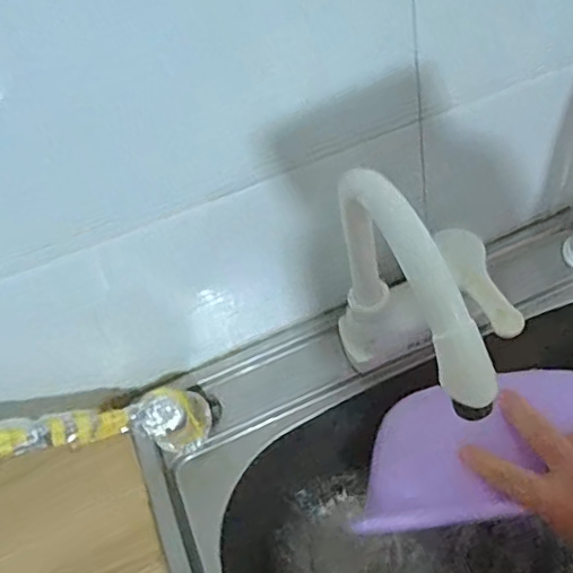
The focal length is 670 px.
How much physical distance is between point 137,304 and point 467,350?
34.1 cm

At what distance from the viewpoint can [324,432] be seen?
67.1 cm

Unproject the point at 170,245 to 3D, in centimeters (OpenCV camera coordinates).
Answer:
(-9.0, -3.1, 57.5)

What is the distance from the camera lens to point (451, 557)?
61.5 centimetres

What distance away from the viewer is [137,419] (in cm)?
53.2

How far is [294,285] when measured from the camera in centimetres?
59.1

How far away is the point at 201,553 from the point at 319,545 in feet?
0.499

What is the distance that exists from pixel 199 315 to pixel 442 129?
0.257 metres

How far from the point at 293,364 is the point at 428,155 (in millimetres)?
221

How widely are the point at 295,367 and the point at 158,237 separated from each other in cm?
15.9

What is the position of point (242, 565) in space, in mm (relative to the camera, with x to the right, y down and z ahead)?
(-37, 258, 617)

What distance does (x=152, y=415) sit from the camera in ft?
1.754

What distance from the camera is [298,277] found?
0.588 meters

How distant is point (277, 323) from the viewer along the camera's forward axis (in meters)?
0.605

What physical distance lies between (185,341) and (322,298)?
124 mm

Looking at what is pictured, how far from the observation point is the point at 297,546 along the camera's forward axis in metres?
0.635

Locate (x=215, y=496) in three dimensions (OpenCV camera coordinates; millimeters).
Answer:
(-55, 174, 559)

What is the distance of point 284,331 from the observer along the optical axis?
0.608 m
